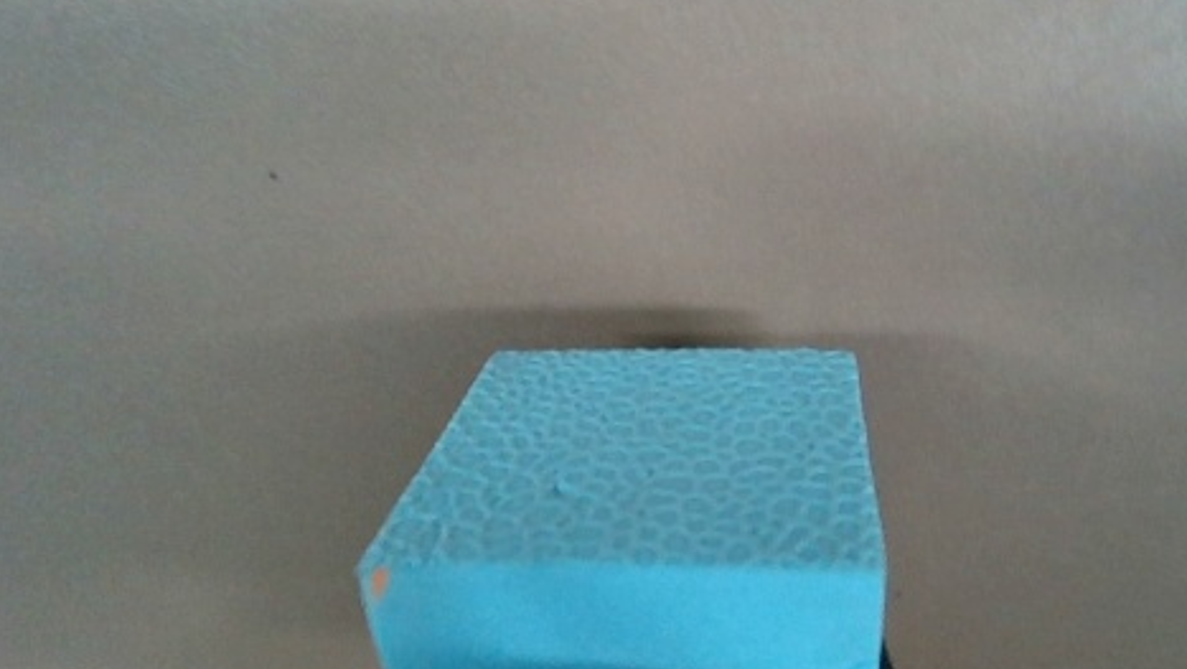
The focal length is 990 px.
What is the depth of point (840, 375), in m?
0.152
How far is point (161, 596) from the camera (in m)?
0.209
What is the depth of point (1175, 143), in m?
0.184
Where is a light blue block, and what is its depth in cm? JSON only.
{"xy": [624, 581], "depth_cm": 11.1}
